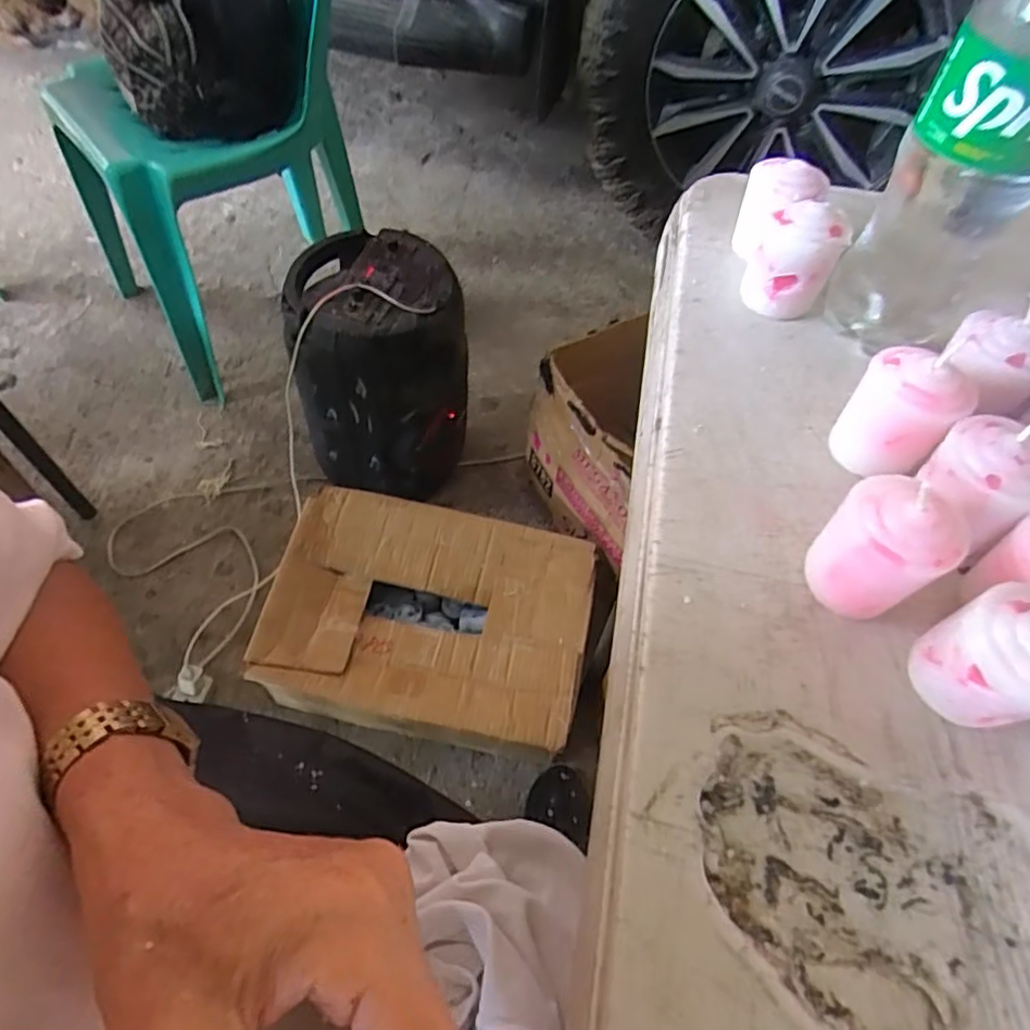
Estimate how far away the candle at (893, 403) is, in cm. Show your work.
Edges: (837, 462), (950, 355)
Actual span ≈ 6.1 cm
Span in the image = √((950 - 837)² + (462 - 355)²) = 156 px
Focal length ≈ 670 px
Distance from the camera = focal length × actual span / span in the image = 670 × 6.1 / 156 = 26.2 cm
